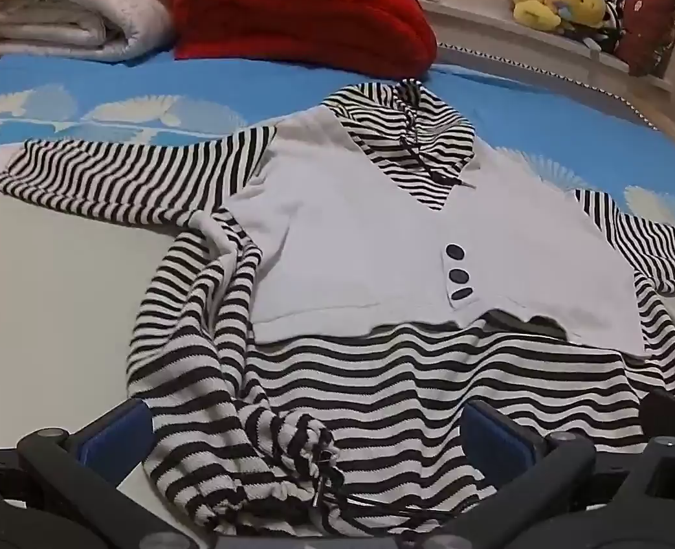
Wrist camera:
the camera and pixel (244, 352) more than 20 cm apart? Yes.
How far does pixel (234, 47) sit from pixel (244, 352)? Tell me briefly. Measured in 3D, the distance from pixel (244, 352) to pixel (234, 47) is 87 cm.
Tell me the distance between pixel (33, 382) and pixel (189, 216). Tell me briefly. Pixel (189, 216) lies at a distance from pixel (33, 382) of about 22 cm.
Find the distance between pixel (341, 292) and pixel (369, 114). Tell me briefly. Pixel (341, 292) and pixel (369, 114) are 42 cm apart.
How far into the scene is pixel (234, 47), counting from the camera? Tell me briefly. Looking through the camera, pixel (234, 47) is about 98 cm away.
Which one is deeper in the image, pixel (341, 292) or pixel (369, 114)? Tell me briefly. Between pixel (369, 114) and pixel (341, 292), the more distant from the lens is pixel (369, 114).
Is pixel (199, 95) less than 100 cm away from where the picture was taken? Yes.
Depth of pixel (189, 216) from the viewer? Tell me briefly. In camera coordinates, pixel (189, 216) has a depth of 45 cm.
